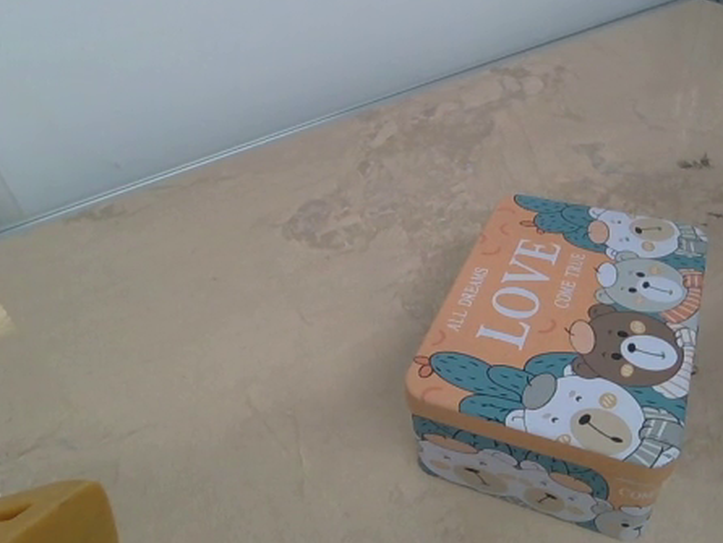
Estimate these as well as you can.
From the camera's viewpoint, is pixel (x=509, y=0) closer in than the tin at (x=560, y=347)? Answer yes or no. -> No.
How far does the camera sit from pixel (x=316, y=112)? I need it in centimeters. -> Approximately 73.7 cm.
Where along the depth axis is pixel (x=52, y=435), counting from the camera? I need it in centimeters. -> Approximately 40.3 cm.
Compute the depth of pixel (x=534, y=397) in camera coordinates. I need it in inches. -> Approximately 11.3 in.
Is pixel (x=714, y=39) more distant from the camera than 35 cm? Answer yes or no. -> Yes.
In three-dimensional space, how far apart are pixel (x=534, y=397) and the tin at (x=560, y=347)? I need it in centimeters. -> Approximately 3.4 cm.
